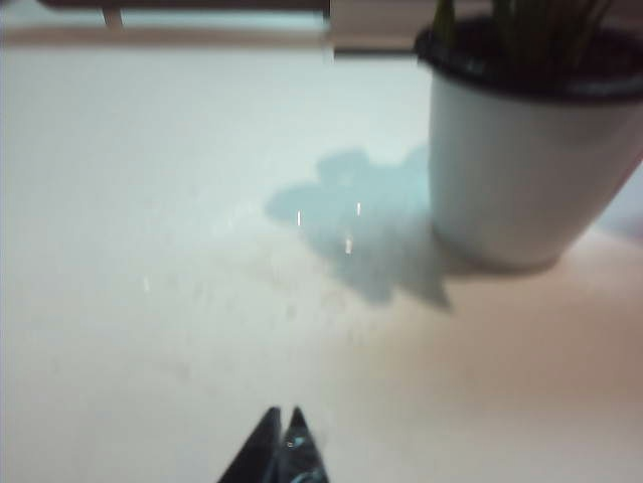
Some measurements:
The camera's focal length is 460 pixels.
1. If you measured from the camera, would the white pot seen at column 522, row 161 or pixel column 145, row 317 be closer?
white pot seen at column 522, row 161
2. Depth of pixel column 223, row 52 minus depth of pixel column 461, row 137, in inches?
14.4
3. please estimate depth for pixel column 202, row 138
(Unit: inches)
16.6
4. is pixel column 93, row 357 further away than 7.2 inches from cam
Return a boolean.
true
